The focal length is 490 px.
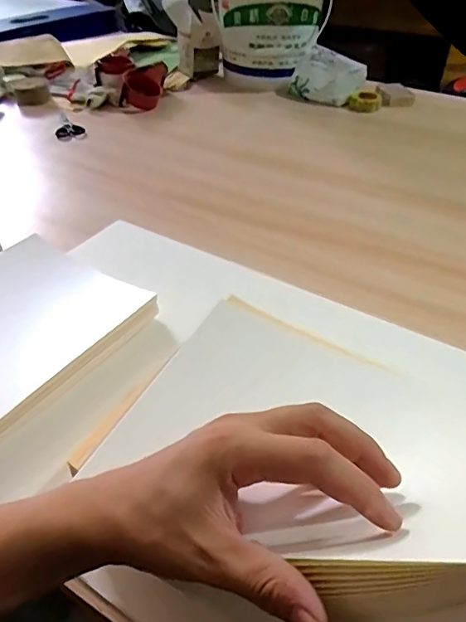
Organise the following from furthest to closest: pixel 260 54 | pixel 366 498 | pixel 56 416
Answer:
pixel 260 54 > pixel 56 416 > pixel 366 498

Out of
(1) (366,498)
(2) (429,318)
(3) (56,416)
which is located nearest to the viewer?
(1) (366,498)

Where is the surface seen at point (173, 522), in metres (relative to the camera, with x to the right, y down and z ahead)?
(-0.028, 0.100, 0.233)

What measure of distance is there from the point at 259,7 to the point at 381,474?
3.080 ft

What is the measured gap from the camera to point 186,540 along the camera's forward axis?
229mm

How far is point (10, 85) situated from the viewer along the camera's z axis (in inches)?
39.70

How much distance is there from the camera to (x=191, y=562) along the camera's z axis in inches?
8.93

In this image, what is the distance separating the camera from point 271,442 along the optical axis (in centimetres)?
23.7

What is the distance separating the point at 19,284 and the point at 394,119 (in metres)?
0.763

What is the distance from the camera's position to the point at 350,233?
2.262 ft

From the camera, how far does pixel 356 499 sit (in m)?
0.223

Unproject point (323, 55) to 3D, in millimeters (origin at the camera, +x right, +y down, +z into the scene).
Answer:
(182, -512, 978)

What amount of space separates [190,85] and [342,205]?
52.1 centimetres

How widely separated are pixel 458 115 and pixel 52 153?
0.758 m

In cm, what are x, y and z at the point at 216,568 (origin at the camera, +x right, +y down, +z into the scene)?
(-0.7, 11.8, 22.3)

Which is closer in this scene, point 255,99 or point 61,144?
point 61,144

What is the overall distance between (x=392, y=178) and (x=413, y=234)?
15.1 cm

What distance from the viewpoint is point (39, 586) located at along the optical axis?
0.839 feet

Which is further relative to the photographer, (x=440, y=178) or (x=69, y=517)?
(x=440, y=178)

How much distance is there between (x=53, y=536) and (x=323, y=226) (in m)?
0.560

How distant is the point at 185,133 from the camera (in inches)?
35.31

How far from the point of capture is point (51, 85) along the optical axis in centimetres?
101.3

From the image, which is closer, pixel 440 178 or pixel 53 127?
pixel 440 178
